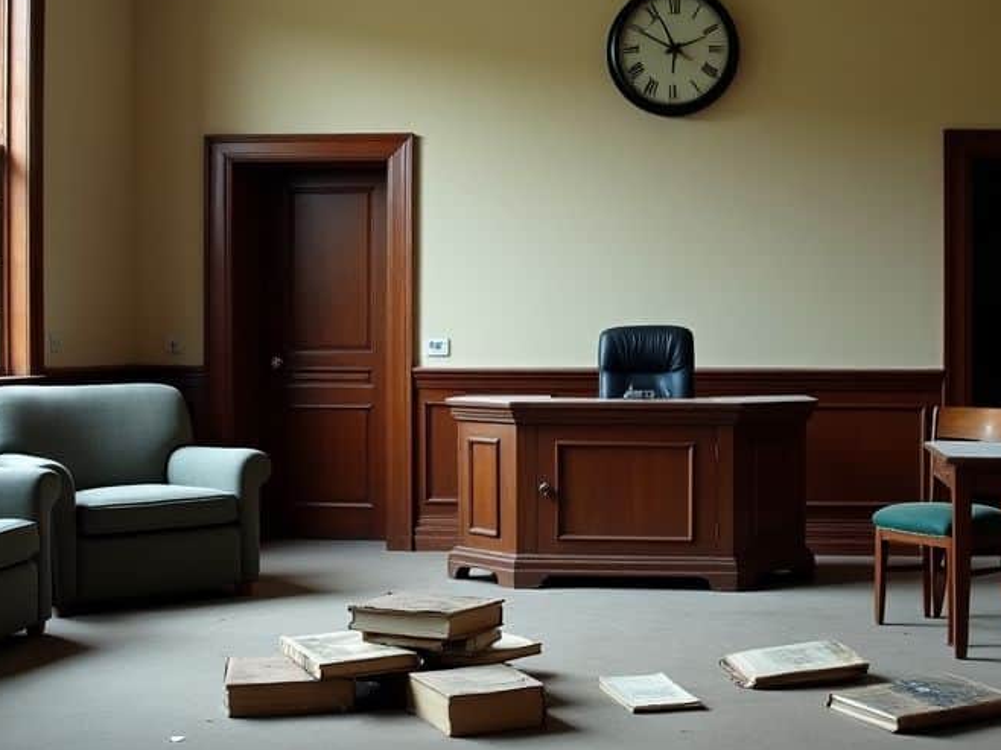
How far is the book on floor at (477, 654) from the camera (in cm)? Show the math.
Endpoints: (427, 657), (542, 647)
Actual size: about 36.8 cm
Size in pixels = sqrt((542 - 427)^2 + (657 - 647)^2) = 115 px
Focal length: about 1390 px
Depth = focal length * actual size / size in pixels = 1390 * 36.8 / 115 = 444.8 cm
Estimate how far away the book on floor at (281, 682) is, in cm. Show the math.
Endpoints: (223, 689), (354, 682)
Actual size: about 38.7 cm
Size in pixels = sqrt((354 - 223)^2 + (689 - 682)^2) = 131 px
Depth = focal length * actual size / size in pixels = 1390 * 38.7 / 131 = 410.6 cm
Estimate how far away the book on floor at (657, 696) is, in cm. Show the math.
Endpoints: (599, 680), (703, 708)
Actual size: about 33.2 cm
Size in pixels = sqrt((703 - 599)^2 + (708 - 680)^2) = 108 px
Depth = focal length * actual size / size in pixels = 1390 * 33.2 / 108 = 427.3 cm
